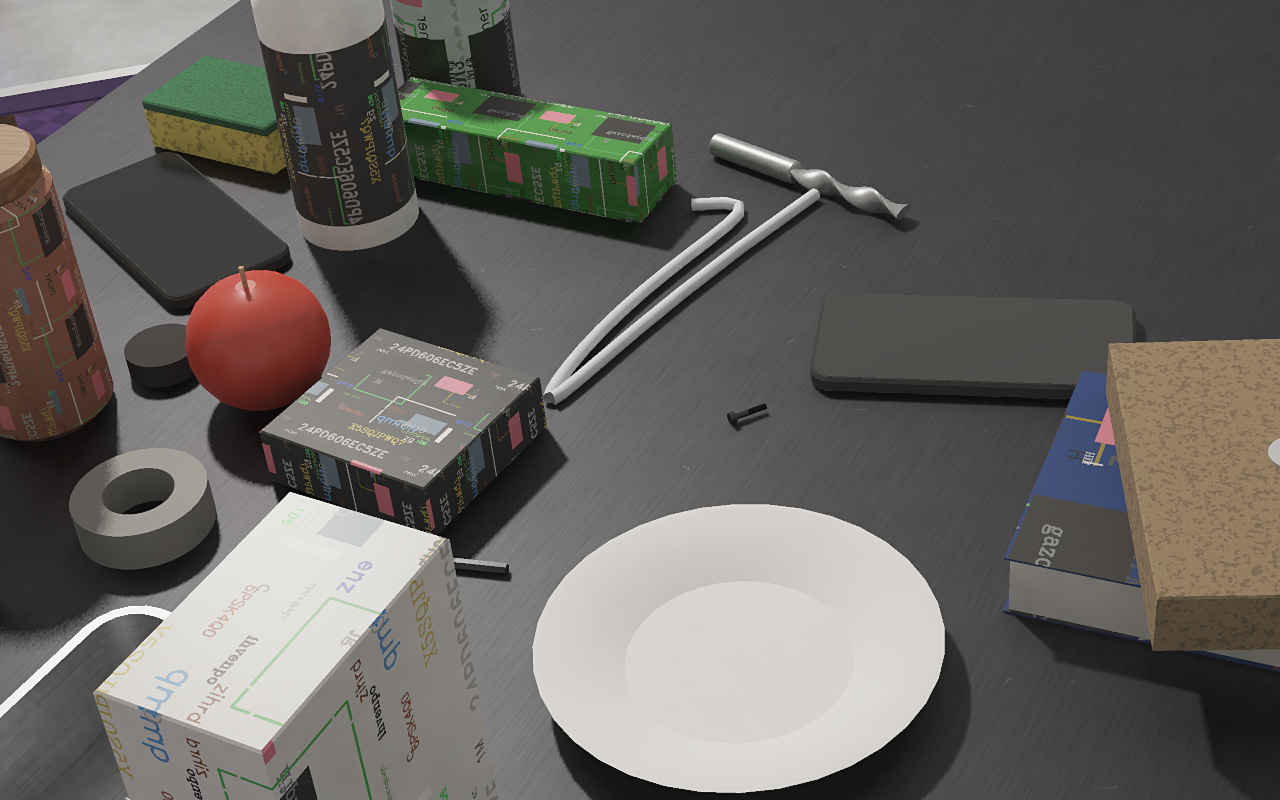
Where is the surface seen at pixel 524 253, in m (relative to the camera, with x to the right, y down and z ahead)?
(-0.060, -0.076, 1.064)

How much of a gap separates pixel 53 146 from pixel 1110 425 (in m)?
0.66

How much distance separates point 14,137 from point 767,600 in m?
0.39

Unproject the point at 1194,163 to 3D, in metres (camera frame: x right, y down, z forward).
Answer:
(0.292, -0.124, 1.078)

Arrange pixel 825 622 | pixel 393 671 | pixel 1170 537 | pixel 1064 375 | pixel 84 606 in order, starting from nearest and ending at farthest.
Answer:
pixel 393 671, pixel 1170 537, pixel 825 622, pixel 84 606, pixel 1064 375

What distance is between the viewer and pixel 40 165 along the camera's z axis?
0.91m

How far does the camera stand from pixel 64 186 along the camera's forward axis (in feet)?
3.81

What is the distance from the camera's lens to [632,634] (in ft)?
2.70

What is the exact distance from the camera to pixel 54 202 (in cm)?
92.0

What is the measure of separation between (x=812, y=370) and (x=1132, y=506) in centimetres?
19.3

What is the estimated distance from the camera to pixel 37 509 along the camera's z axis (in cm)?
92.8

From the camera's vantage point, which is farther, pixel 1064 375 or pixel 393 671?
pixel 1064 375

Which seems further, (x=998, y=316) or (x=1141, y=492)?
(x=998, y=316)

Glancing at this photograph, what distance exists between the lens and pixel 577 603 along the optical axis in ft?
2.71

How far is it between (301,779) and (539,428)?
1.234 ft

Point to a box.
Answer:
(537, 150)

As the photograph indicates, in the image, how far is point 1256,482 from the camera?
0.79 m

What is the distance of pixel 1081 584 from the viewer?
0.80 m
